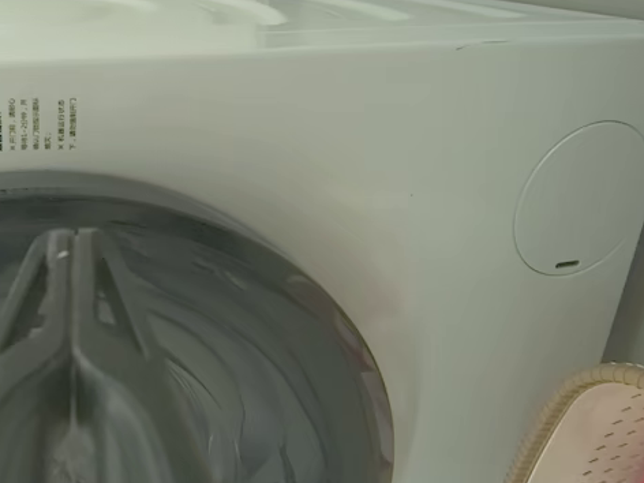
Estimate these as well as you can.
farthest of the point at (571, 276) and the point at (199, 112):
point at (571, 276)
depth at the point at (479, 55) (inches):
18
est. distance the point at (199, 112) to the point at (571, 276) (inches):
12
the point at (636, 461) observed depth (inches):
20
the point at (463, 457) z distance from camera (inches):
22
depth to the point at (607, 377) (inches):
17
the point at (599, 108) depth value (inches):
20
